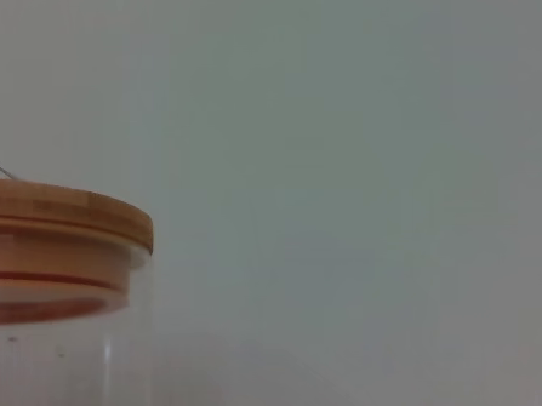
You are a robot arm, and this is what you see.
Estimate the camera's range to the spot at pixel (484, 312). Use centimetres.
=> 37.2
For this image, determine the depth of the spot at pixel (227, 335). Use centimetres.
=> 38.7
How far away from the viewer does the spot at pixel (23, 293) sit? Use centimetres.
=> 25.8
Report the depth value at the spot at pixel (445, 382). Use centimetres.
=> 36.9
